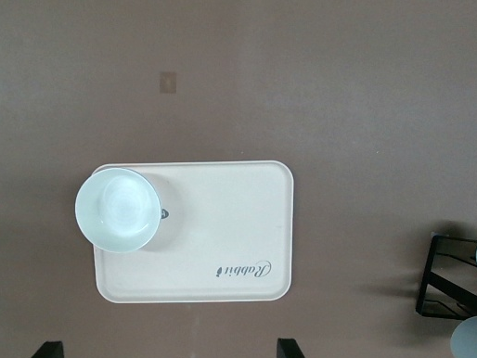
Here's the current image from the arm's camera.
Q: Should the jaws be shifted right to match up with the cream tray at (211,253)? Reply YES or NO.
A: YES
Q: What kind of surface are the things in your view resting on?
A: They are resting on a plain, smooth brownish-grey surface.
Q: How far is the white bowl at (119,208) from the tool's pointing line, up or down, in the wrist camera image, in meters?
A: Up 0.033 m
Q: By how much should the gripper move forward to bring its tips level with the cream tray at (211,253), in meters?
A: 0.399 m
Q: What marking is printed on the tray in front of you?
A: The word "Rabbit", upside down
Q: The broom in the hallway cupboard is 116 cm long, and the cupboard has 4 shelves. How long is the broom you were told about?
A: The broom is 116 cm long.
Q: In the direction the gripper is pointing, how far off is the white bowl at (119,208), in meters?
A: 0.376 m
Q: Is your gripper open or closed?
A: Open
